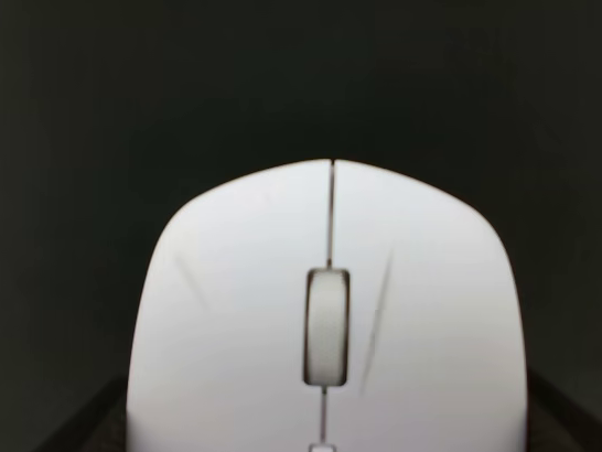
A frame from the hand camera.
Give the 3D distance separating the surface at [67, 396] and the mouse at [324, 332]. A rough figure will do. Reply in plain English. In the real scene, the surface at [67, 396] and the mouse at [324, 332] are separated by 0.07 m, point to point.
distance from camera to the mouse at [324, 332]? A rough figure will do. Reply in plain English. The camera sees the mouse at [324, 332] at a depth of 0.09 m.
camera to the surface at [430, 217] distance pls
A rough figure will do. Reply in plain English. The depth of the surface at [430, 217] is 0.09 m.
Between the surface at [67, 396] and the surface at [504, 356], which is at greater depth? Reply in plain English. When the surface at [67, 396] and the surface at [504, 356] are compared by camera distance, the farther is the surface at [67, 396].
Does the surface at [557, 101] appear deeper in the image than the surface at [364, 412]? Yes.
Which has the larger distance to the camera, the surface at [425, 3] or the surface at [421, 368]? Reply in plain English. In terms of distance to the camera, between the surface at [425, 3] and the surface at [421, 368] the larger belongs to the surface at [425, 3].
